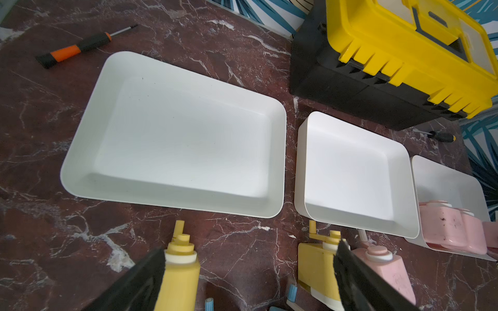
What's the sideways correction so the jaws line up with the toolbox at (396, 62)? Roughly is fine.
22 centimetres to the right
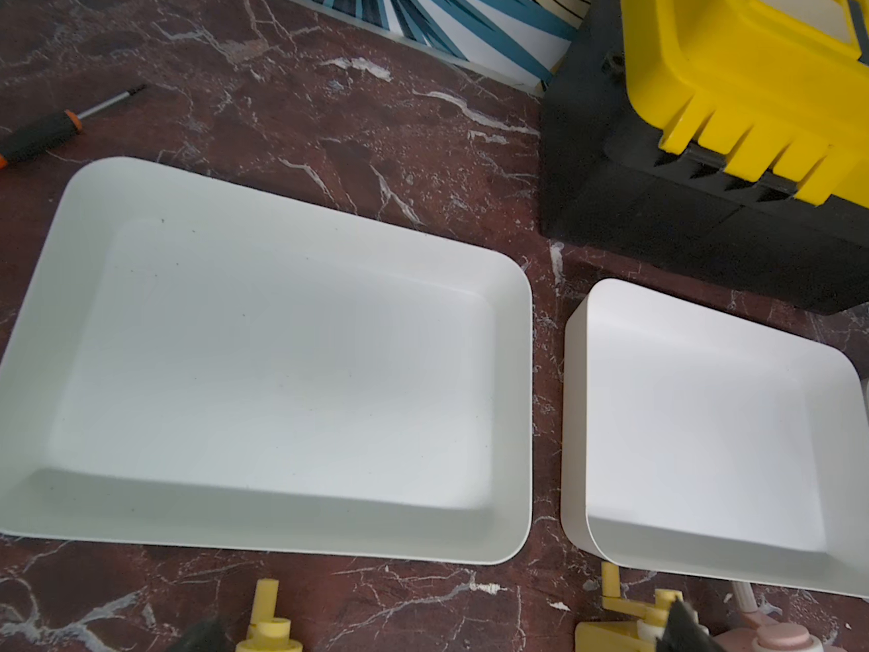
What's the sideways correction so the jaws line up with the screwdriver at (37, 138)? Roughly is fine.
24 centimetres to the left
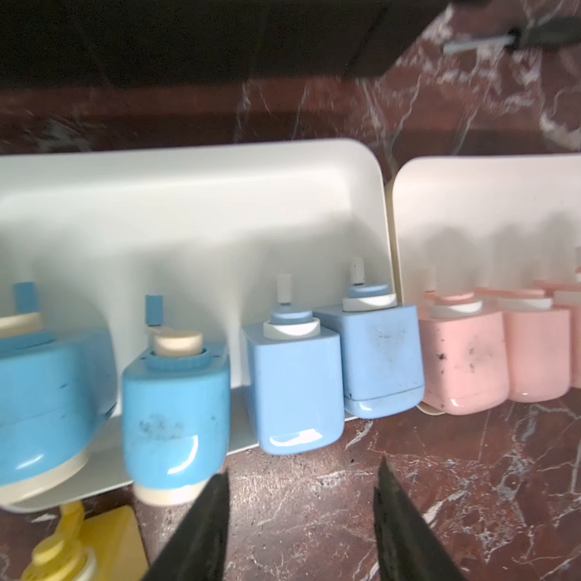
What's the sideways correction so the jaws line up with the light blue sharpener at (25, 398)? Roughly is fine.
13 centimetres to the left
